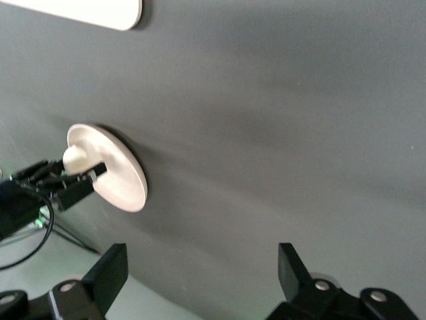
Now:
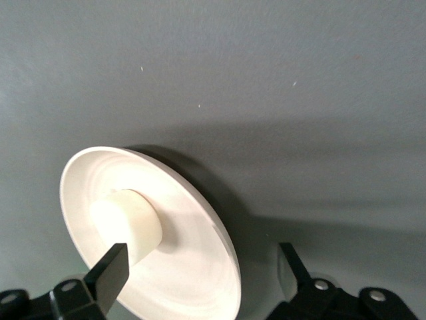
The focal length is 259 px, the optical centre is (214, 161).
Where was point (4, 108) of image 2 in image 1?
[34, 80]
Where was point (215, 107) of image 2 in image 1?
[140, 129]
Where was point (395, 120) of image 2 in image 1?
[193, 156]
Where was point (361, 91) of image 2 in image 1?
[184, 145]
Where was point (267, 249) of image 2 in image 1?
[159, 183]
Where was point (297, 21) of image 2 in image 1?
[165, 116]
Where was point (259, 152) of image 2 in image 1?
[155, 150]
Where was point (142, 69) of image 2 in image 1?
[111, 102]
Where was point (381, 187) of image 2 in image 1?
[191, 174]
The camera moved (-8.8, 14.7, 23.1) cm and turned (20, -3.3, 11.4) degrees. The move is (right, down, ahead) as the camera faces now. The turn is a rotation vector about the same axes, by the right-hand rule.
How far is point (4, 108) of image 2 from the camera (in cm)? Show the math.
In image 1: (34, 80)
Lens distortion: small
With the camera's turn undone = (34, 80) rotated by (-20, 3.3, -11.4) degrees = (56, 207)
Disparity in y = 207 − 108 = 99 px
Pixels from centre = 207 − 161 = 46 px
Depth = (focal length × move down − pixels from centre × move ahead) / disparity = (259 × 14.7 − 46 × 23.1) / 99 = (3807.3 − 1062.6) / 99 = 2744.7 / 99 = 27.7 cm
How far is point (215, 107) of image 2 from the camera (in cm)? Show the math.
In image 1: (140, 129)
Lens distortion: small
With the camera's turn undone = (140, 129) rotated by (-20, 3.3, -11.4) degrees = (158, 234)
Disparity in y = 234 − 107 = 127 px
Pixels from centre = 234 − 161 = 73 px
Depth = (focal length × move down − pixels from centre × move ahead) / disparity = (259 × 14.7 − 73 × 23.1) / 127 = (3807.3 − 1686.3) / 127 = 2121 / 127 = 16.7 cm
